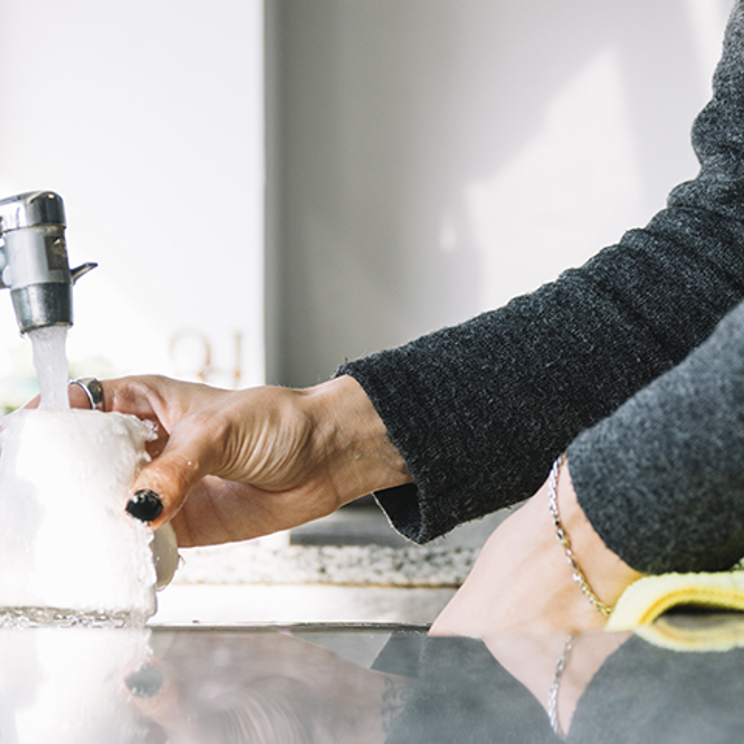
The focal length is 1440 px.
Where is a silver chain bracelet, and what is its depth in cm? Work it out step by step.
Position in the image: (568, 540)
Edge pixels: (555, 458), (600, 613)
Span in pixels = √((600 − 555)² + (613 − 458)²) = 161 px
Actual span ≈ 6.4 cm
Depth = focal length × actual span / span in pixels = 1440 × 6.4 / 161 = 57.2 cm
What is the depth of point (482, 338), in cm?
76.0
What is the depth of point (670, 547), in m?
0.537
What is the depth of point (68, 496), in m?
0.607
